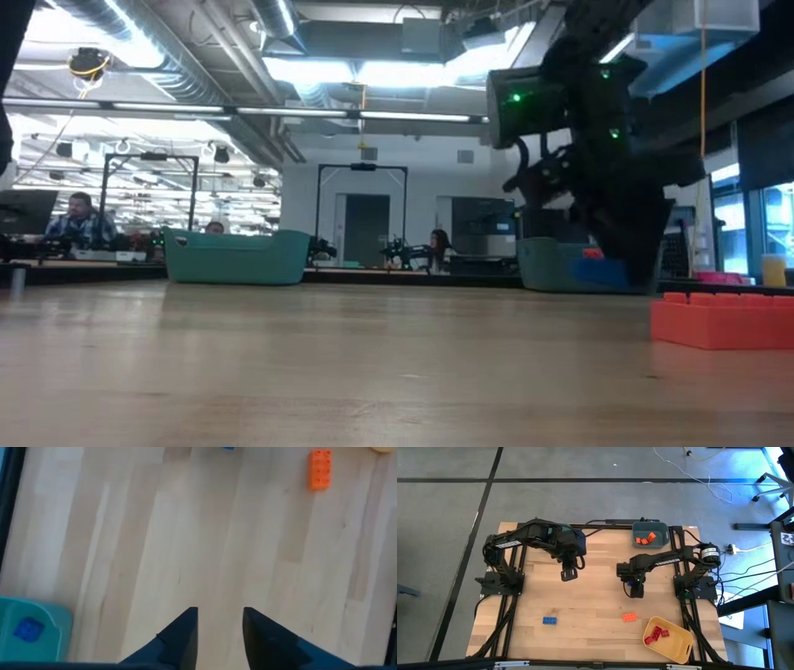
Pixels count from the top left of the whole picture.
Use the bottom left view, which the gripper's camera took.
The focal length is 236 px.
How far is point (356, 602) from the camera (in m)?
0.42
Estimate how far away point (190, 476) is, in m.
0.42
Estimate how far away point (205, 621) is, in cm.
41.9
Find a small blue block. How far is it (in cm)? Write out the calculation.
Position in the image: (29, 629)
Endpoints: (18, 624), (39, 635)
Span in the image = √((39 − 18)² + (635 − 624)²) = 24 px
Actual span ≈ 3.8 cm
Depth = focal length × actual span / span in the image = 236 × 3.8 / 24 = 37.4 cm
